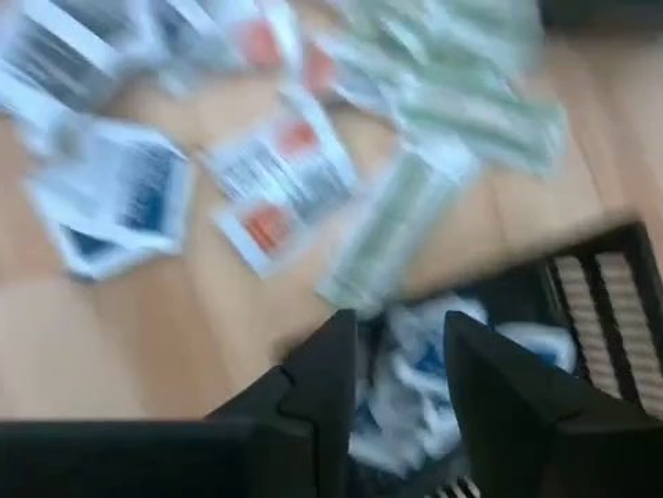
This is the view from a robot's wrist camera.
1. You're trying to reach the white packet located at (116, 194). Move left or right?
Left
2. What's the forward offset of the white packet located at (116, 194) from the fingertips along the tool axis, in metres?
0.085 m
